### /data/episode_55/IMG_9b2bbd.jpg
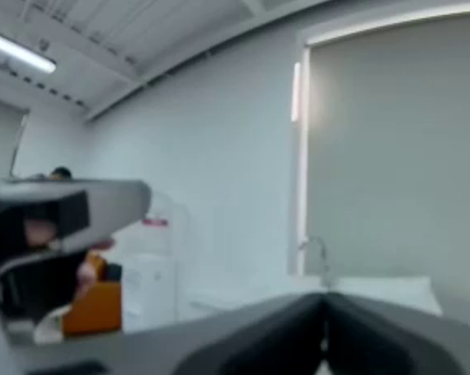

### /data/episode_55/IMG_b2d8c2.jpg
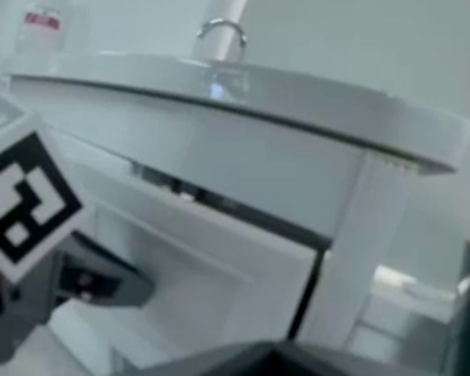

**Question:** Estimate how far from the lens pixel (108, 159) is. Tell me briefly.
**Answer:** 1.3 ft from the camera.

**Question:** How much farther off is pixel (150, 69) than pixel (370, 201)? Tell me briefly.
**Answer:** Approximately 0.4 ft.

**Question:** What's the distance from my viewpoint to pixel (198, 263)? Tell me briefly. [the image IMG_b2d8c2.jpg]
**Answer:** About 0.7 ft from the camera.

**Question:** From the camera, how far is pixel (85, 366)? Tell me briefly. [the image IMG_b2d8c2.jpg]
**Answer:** Approximately 1.5 ft.

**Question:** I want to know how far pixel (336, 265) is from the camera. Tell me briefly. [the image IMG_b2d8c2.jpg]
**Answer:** About 0.8 ft from the camera.

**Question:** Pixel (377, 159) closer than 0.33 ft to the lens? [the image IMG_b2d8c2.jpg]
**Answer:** no

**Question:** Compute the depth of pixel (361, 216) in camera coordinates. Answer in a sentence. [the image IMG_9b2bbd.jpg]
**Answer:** I'd estimate 4.0 ft.

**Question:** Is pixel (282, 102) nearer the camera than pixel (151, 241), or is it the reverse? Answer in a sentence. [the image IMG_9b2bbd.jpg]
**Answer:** Pixel (282, 102) sits closer.

